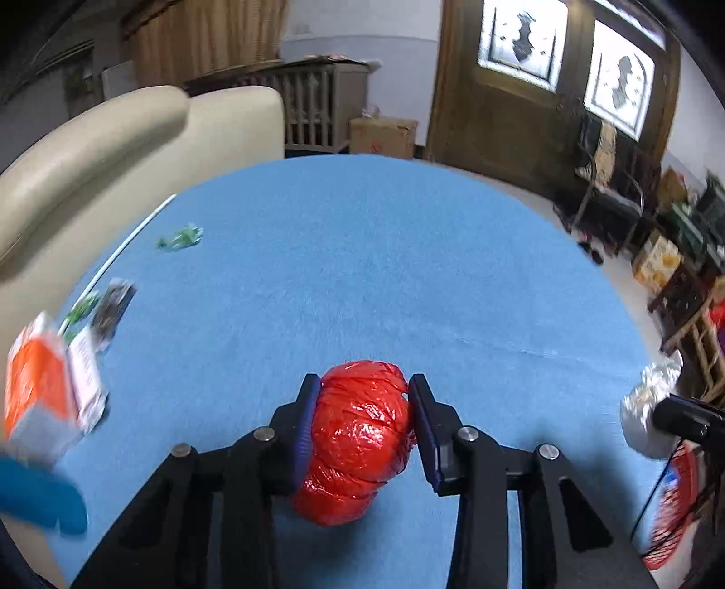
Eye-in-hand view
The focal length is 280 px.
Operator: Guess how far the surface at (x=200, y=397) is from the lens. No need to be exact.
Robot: 8 in
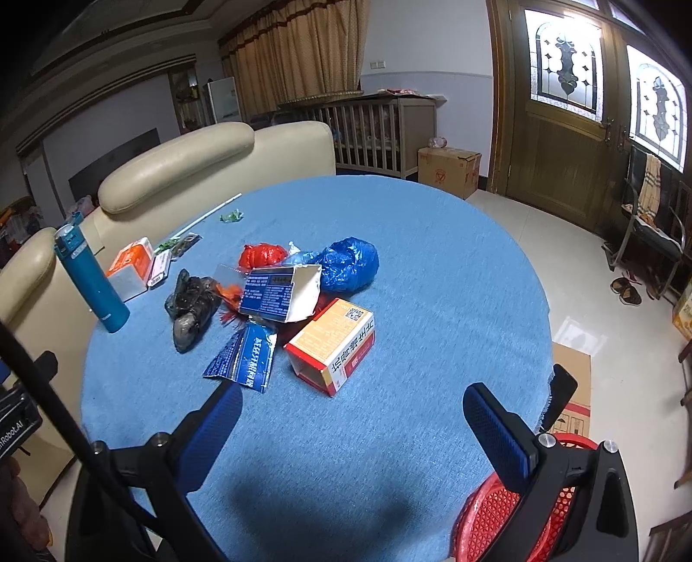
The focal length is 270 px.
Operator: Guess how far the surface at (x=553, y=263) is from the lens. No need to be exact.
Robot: 54 in
